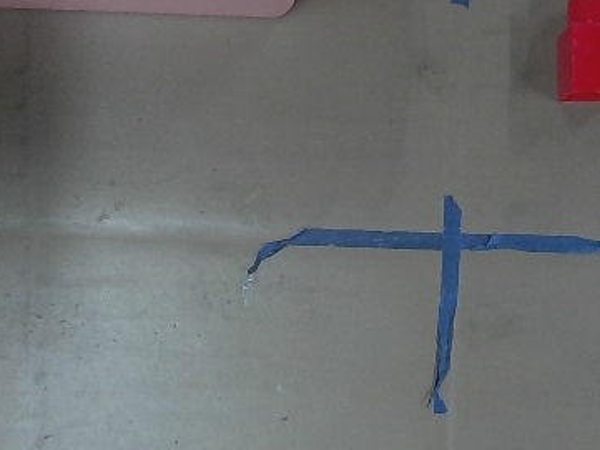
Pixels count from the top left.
Question: How far off is point <168, 60> from whoever took this picture? Reply in plain English.
Answer: About 460 mm from the camera.

Question: Point <4, 39> closer than 300 mm to the lens? Return a boolean.
Answer: false

Question: What distance is point <368, 42> from the camera at? Reply in plain English.
Answer: 450 mm.

Question: How far away does point <542, 377> sit from the point where this was shot? Reply in plain English.
Answer: 445 mm or so.

Question: Quick check: how far is point <77, 103> from point <168, 60>? Reply in plain English.
Answer: About 61 mm, straight-line.

Question: What's the camera's distance to point <519, 80>? Reply in plain English.
Answer: I'd estimate 443 mm.

Question: Is point <77, 103> more distant from the camera than 200 mm? Return a boolean.
Answer: true

